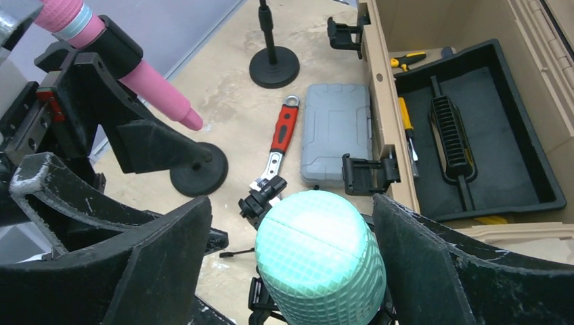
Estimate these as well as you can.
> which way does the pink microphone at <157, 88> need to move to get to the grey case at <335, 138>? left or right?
right
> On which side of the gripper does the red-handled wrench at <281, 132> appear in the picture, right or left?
left
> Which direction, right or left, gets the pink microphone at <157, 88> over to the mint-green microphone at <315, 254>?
right
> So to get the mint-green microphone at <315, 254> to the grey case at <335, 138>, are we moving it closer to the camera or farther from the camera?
farther
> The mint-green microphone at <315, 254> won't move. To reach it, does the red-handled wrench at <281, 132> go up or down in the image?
down
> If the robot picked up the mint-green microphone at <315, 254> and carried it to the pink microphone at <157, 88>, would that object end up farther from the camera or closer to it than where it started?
farther
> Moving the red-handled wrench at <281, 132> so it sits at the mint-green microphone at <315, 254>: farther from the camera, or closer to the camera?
closer
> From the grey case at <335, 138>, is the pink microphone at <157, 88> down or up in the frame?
up
